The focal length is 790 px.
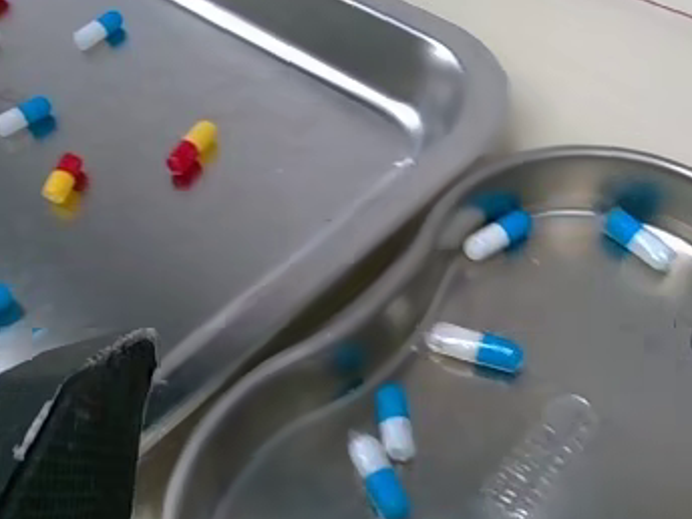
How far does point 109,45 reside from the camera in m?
0.300

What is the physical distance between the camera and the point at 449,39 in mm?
251

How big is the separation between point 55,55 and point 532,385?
0.217 meters

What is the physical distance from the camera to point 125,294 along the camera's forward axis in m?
0.217

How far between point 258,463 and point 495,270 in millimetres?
84

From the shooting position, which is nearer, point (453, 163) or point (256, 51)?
point (453, 163)

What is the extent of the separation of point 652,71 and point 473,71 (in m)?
0.073

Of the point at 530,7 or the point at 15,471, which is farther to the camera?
the point at 530,7

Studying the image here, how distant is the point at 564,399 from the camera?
0.615 ft

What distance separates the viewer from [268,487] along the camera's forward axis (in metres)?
0.172

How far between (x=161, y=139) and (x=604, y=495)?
0.175 meters

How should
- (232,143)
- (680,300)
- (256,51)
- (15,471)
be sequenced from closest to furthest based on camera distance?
(15,471), (680,300), (232,143), (256,51)

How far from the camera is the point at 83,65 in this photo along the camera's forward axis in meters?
0.293

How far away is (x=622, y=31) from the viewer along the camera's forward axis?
0.941ft

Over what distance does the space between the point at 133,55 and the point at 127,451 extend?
23.5 cm

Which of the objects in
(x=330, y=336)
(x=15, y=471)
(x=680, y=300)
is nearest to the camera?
(x=15, y=471)

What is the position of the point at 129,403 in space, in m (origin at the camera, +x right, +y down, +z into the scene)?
(-0.025, 0.017, 0.090)

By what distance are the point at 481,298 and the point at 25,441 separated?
0.508ft

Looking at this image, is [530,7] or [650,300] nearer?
[650,300]

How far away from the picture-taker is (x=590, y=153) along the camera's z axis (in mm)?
215

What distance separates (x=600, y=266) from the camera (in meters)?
0.214

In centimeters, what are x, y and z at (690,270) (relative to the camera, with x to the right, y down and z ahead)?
(9.2, 0.3, 20.7)

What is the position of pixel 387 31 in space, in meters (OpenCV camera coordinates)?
(0.014, -0.075, 0.263)
